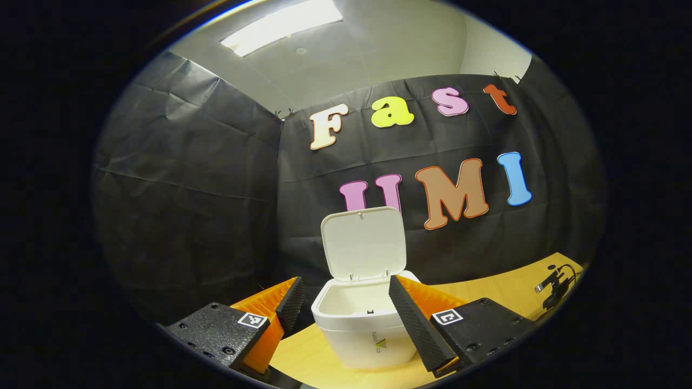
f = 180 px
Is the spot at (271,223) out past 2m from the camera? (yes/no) no
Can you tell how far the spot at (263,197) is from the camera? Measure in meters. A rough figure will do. 0.83m
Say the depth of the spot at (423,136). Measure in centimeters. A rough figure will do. 69cm
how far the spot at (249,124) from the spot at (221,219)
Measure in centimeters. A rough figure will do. 62cm
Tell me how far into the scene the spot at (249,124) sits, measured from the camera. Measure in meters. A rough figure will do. 0.79m
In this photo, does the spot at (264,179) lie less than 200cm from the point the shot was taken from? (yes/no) yes
